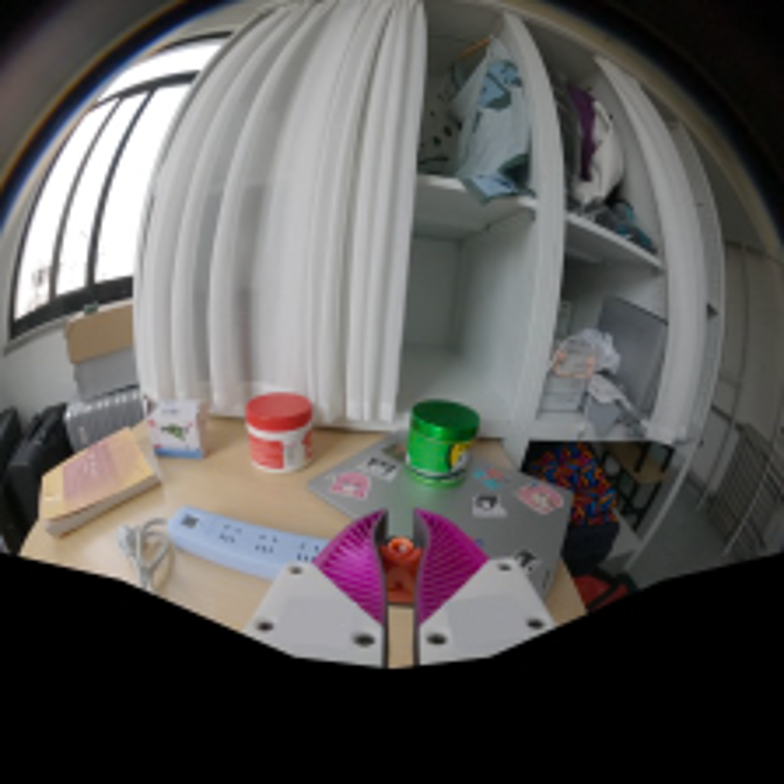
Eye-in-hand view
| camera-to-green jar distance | 0.36 m |
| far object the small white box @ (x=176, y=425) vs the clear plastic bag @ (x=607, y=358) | the clear plastic bag |
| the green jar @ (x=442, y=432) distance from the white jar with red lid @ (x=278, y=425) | 0.21 m |
